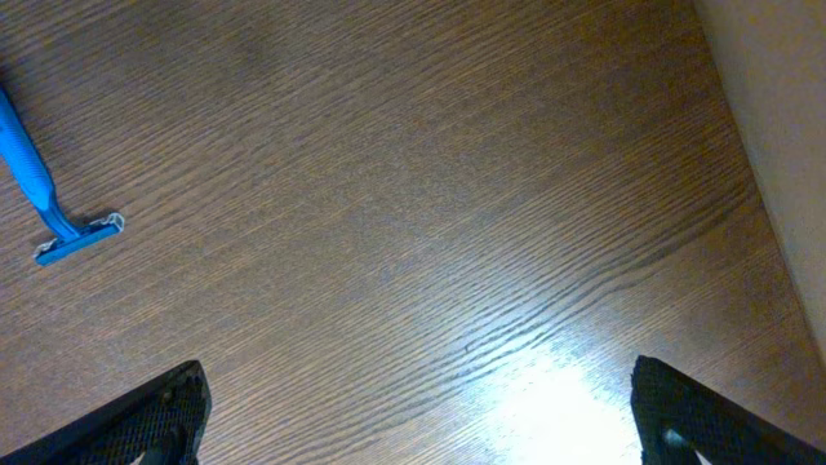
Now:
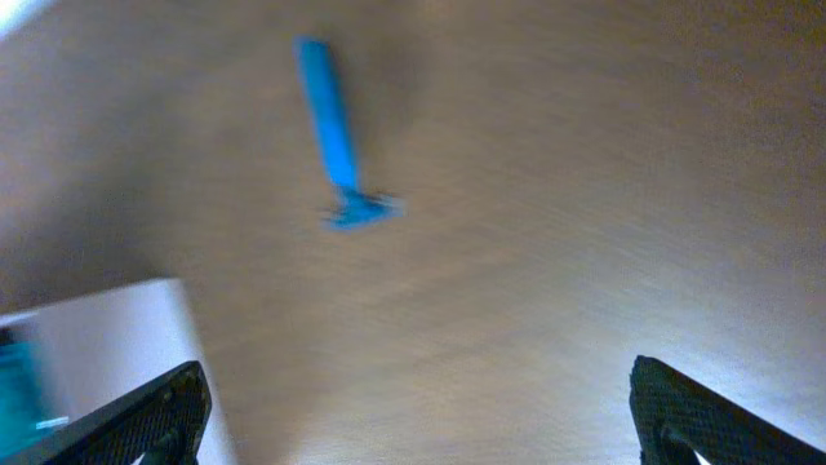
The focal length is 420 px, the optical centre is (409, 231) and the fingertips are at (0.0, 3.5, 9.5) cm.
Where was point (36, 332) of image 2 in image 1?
out of view
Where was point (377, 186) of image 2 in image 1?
[89, 202]
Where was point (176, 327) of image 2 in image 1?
out of view
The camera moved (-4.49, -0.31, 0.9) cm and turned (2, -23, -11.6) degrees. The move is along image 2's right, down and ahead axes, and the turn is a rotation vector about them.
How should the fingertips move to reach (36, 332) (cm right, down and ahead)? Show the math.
Same point in image 1: out of view, so can't triangulate
Estimated depth ≈ 21.5 cm
Right of the camera ≈ -19.3 cm
Down from the camera ≈ 5.2 cm
Offset = (right, down, depth) - fingertips = (-19.3, 5.2, 21.5) - (0.0, 3.5, 9.5) = (-19.3, 1.7, 12.0) cm
Between the fingers? no
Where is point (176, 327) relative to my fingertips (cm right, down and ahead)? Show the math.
Same point in image 1: out of view, so can't triangulate
Estimated depth ≈ 29.2 cm
Right of the camera = (x - centre x) * depth / focal length = (176 - 409) * 29.2 / 420 = -16.2 cm
Down from the camera = (y - centre y) * depth / focal length = (327 - 231) * 29.2 / 420 = 6.7 cm
Offset = (right, down, depth) - fingertips = (-16.2, 6.7, 29.2) - (0.0, 3.5, 9.5) = (-16.2, 3.2, 19.7) cm
Between the fingers? no
